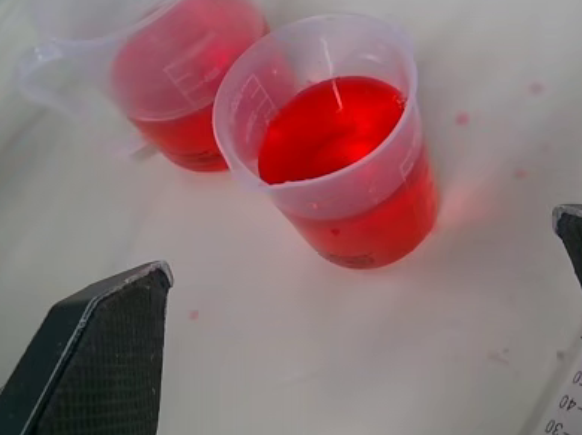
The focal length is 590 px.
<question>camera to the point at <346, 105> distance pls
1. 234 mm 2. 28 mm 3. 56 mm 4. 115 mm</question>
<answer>1. 234 mm</answer>
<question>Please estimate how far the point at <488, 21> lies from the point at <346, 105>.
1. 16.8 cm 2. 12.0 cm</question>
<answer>2. 12.0 cm</answer>
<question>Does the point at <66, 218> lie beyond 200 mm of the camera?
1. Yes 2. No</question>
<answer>1. Yes</answer>
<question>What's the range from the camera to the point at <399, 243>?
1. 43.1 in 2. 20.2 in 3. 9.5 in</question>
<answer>3. 9.5 in</answer>
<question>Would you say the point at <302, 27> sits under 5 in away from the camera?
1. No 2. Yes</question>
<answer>1. No</answer>
